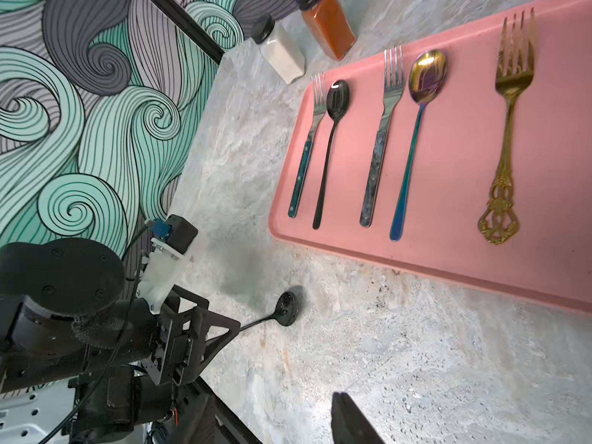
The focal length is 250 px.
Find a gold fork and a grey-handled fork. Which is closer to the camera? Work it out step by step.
Gold fork: at (498, 224), depth ≈ 21.0 cm
Grey-handled fork: at (394, 82), depth ≈ 29.6 cm
Compare the depths: 21.0 < 29.6
Closer to the camera: gold fork
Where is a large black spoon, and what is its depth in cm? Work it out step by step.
Pixel: (337, 96)
Opposite edges: (316, 229), (341, 79)
Size in the image = √((341 - 316)² + (229 - 79)²) = 152 px
True size ≈ 19.1 cm
Depth = focal length · true size / size in the image = 250 · 19.1 / 152 = 31.4 cm
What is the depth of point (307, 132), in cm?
36.7
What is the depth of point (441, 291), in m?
0.23
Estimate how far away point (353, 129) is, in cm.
31.3
